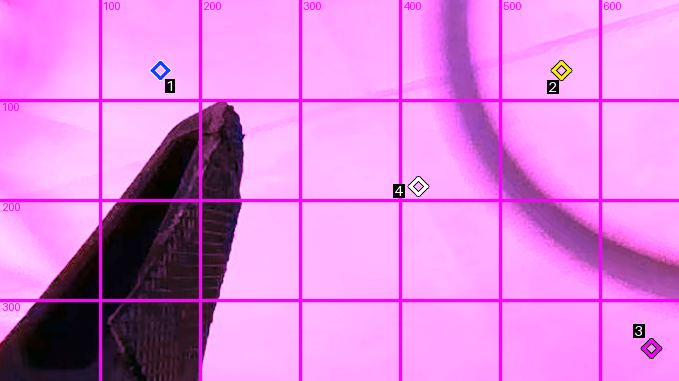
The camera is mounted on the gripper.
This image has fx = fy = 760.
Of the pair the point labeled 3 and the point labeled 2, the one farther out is the point labeled 3.
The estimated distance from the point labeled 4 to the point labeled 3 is 5.9 inches.
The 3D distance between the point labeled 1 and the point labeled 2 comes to 7.7 inches.
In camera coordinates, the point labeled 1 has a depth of 15.2 inches.
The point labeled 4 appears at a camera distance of 14.4 inches.
